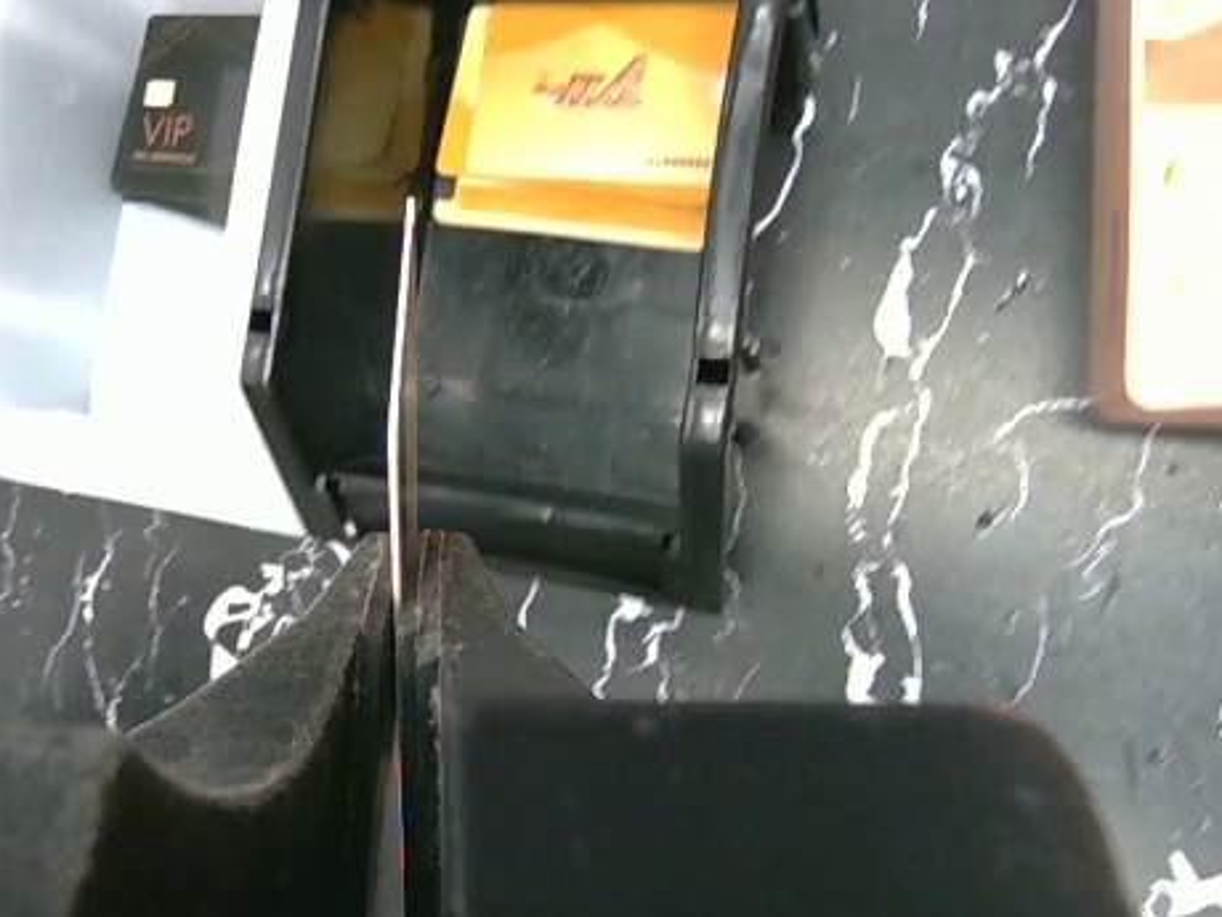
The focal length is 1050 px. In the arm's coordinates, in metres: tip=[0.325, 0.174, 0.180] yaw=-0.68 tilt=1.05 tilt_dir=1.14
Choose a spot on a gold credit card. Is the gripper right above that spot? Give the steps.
Gold credit card: pixel (577, 91)
Going straight down, the gripper lands at: (617, 552)
Offset right in the image ≈ -0.016 m
Offset up in the image ≈ 0.134 m
Image right, in the arm's axes = (cos(yaw), sin(yaw)) = (cos(-0.68), sin(-0.68)) = (0.778, -0.629)
Image up, in the arm's axes = (-sin(yaw), cos(yaw)) = (0.629, 0.778)
Move = offset right × image right + offset up × image up = -0.016 × (0.778, -0.629) + 0.134 × (0.629, 0.778) = (0.072, 0.114) m
Target = tip + move = (0.325, 0.174) + (0.072, 0.114) = (0.397, 0.288) m
Distance to move = √(0.072² + 0.114²) = 0.135 m
Lined up (within 0.02 m)? 0.135 ≥ 0.02, so no
